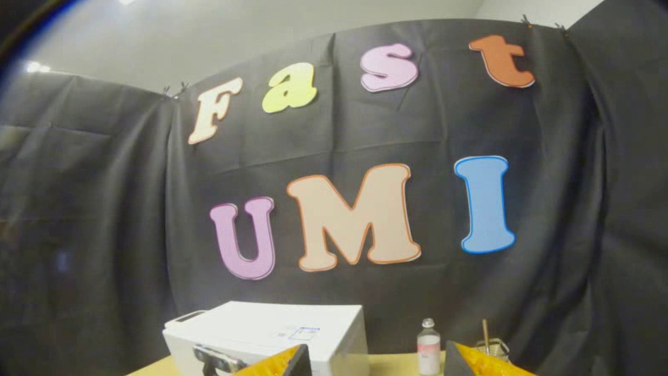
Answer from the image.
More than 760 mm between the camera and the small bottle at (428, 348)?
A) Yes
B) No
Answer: B)
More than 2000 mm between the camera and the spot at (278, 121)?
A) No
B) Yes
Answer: A)
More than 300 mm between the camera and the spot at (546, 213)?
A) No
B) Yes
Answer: B)
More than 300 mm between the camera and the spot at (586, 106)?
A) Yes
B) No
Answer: A)
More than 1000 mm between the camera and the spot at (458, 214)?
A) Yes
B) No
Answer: B)
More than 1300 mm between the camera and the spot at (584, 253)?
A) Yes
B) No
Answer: B)
